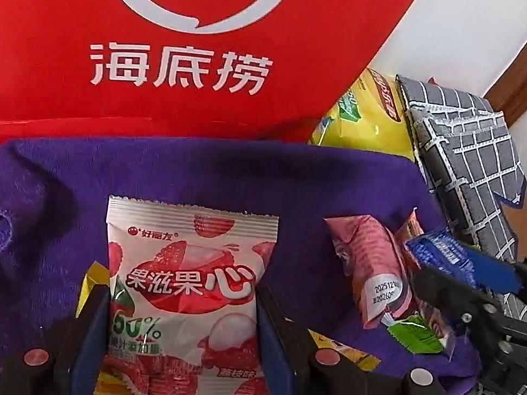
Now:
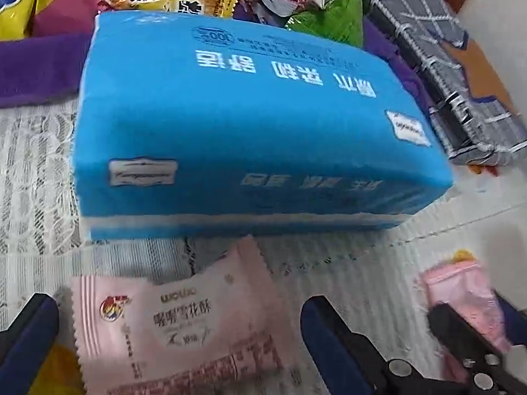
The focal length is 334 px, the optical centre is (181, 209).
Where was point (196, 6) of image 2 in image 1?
out of view
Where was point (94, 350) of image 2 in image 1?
out of view
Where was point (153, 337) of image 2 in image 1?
out of view
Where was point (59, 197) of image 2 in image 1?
out of view
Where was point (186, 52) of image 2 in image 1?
out of view
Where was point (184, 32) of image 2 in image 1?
out of view
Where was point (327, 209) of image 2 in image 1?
out of view
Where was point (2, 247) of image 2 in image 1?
out of view
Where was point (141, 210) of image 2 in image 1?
out of view
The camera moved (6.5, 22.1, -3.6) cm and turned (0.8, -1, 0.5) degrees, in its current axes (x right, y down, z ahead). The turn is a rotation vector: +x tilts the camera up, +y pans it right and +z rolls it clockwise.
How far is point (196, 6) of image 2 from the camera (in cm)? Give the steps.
In image 1: out of view, so can't triangulate
Depth ≈ 17.0 cm
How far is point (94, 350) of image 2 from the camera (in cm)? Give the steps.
In image 1: out of view, so can't triangulate
Depth ≈ 9.5 cm
